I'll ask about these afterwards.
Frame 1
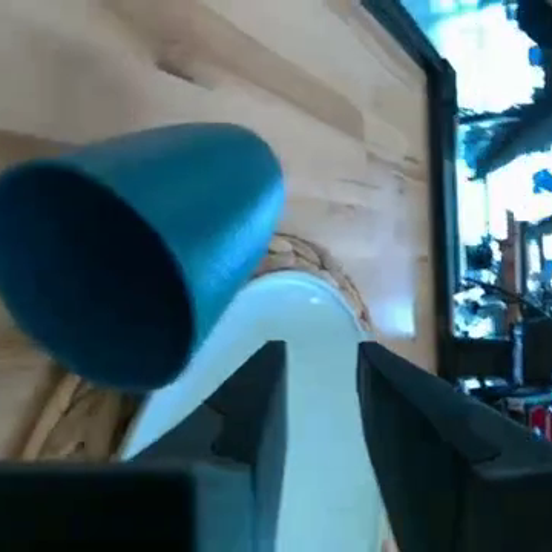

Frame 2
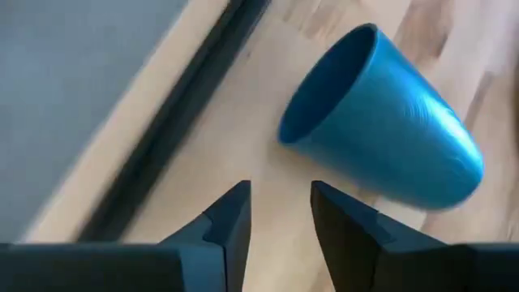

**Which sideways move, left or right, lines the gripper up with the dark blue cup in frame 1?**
left

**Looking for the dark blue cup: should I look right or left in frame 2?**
right

